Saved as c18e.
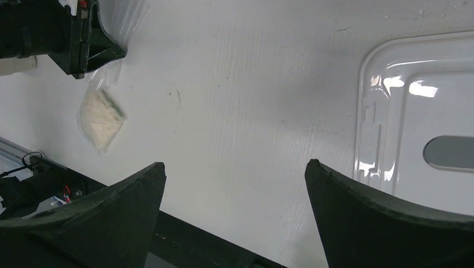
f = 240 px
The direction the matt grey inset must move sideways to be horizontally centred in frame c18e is left.
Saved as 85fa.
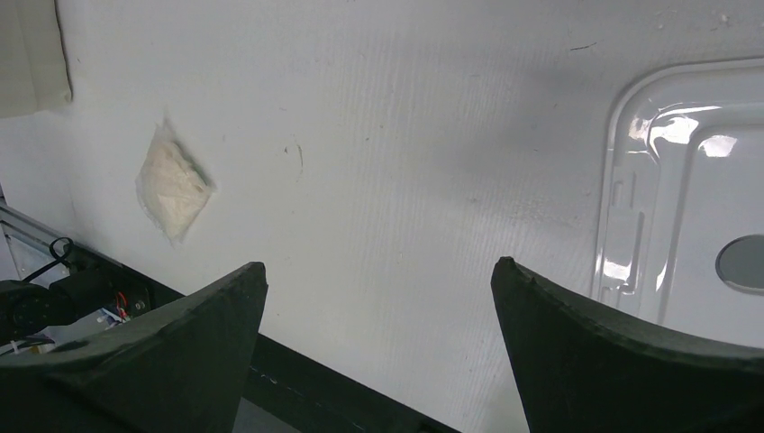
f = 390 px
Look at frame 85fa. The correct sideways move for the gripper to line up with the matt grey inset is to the right.
